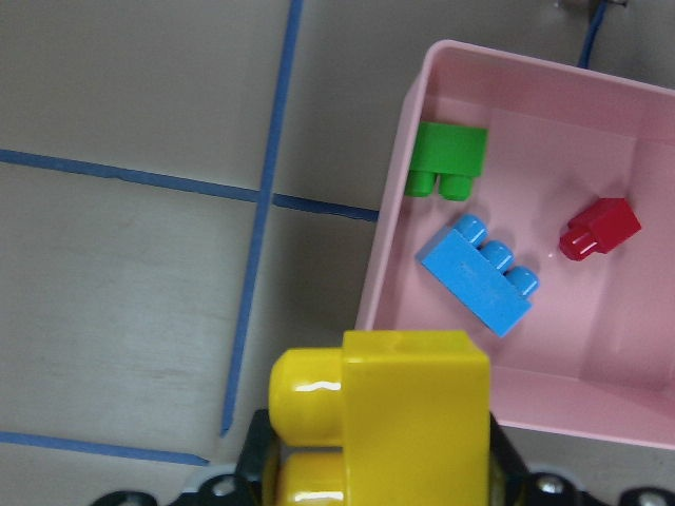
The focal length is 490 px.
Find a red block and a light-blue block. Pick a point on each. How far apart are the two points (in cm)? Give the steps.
Red block: pixel (608, 221), depth ~ 39.8 cm
Light-blue block: pixel (469, 269), depth ~ 39.6 cm
Offset in the image plane ~ 12.0 cm
Depth offset = 39.8 - 39.6 = 0.2 cm
Straight-line distance = sqrt(offset in the image plane**2 + depth offset**2) = sqrt(12.0**2 + 0.2**2) = 12.0 cm
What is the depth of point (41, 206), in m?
0.400
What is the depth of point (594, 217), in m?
0.402
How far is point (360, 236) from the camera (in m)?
0.422
